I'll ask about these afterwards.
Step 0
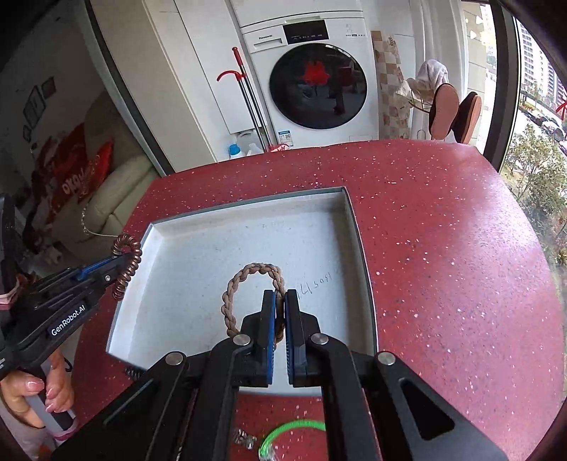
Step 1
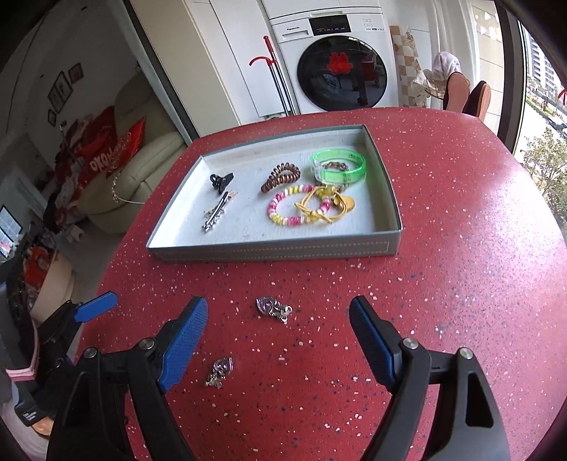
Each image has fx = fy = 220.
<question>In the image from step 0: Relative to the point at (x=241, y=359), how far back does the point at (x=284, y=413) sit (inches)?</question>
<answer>3.1</answer>
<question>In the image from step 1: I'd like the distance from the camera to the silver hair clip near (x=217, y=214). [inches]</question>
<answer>11.3</answer>
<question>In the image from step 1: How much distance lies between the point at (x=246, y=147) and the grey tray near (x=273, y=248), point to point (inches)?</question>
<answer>8.9</answer>
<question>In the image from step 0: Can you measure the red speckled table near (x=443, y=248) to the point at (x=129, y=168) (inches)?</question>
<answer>48.7</answer>
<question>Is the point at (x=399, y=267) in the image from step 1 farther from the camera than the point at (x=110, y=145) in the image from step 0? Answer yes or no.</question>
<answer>No.</answer>
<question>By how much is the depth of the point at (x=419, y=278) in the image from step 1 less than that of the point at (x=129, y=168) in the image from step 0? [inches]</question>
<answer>28.5</answer>
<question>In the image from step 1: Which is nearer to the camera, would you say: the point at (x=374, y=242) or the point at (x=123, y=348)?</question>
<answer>point at (x=374, y=242)</answer>
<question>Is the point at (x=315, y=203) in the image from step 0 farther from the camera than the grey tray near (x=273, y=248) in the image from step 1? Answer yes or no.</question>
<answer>Yes.</answer>
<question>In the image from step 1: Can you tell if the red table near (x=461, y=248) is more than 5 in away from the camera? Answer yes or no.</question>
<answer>Yes.</answer>
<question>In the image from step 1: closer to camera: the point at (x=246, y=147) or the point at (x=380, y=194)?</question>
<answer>point at (x=380, y=194)</answer>
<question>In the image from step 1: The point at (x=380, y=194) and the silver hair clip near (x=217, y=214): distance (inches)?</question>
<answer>8.2</answer>
